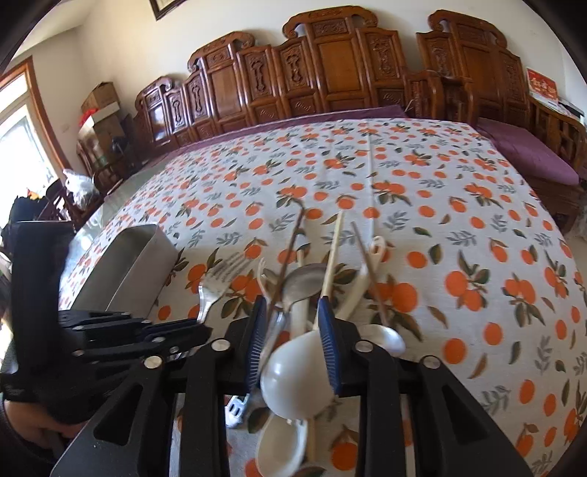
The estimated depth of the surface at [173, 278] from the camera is 26.0 cm.
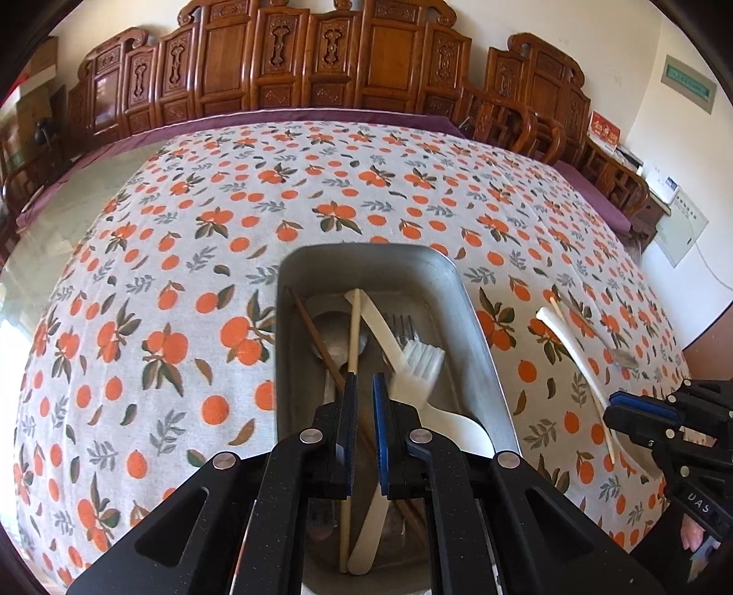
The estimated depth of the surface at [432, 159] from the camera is 43.0 cm.
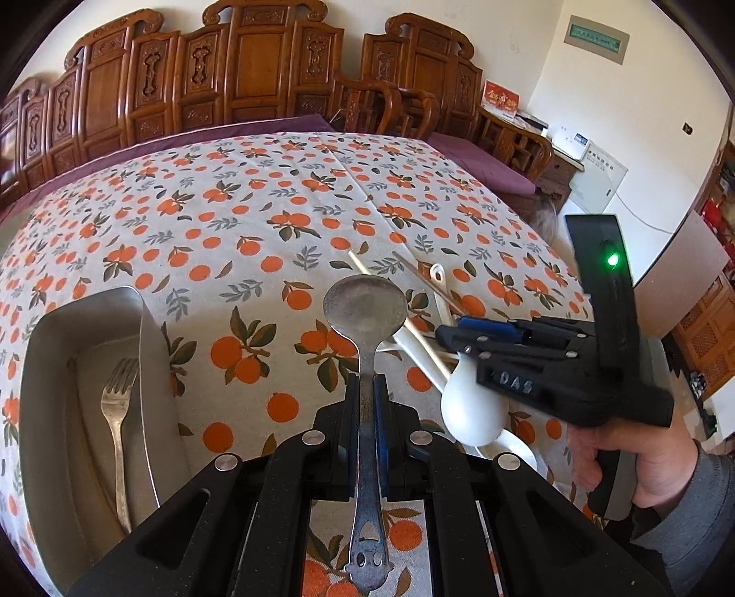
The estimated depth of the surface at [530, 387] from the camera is 12.8 cm.
